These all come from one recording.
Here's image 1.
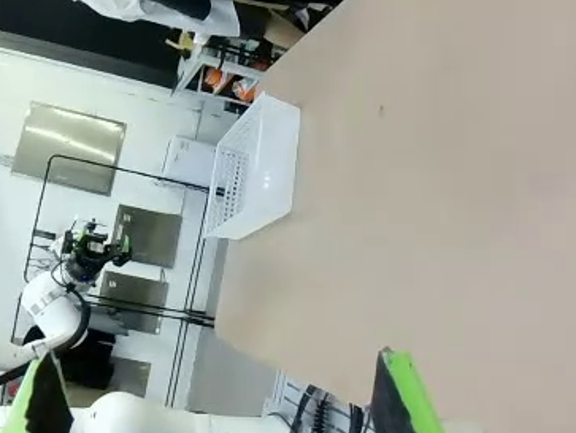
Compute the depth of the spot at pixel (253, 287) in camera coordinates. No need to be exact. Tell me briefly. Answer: I'd estimate 1.0 m.
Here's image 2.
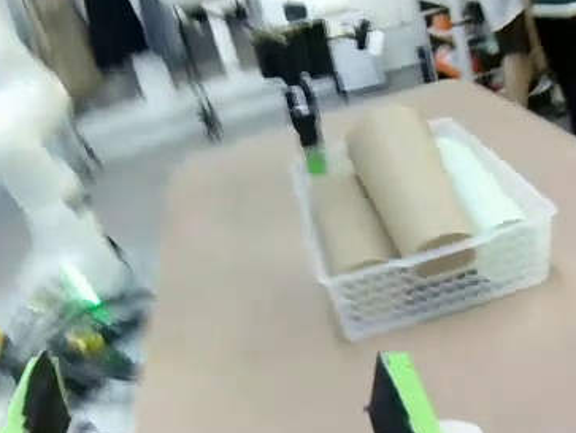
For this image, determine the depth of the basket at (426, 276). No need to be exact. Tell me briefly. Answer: Approximately 0.5 m.
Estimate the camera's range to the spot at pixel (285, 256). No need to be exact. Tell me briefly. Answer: Roughly 0.7 m from the viewpoint.
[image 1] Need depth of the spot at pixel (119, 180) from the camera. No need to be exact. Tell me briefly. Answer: 3.9 m or so.
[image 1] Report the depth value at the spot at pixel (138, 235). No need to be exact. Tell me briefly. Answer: The depth is 4.0 m.
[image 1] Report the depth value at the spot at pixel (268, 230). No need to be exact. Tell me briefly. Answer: Depth: 1.0 m.
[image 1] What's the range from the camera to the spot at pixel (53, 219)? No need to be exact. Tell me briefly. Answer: The spot at pixel (53, 219) sits about 3.8 m away.
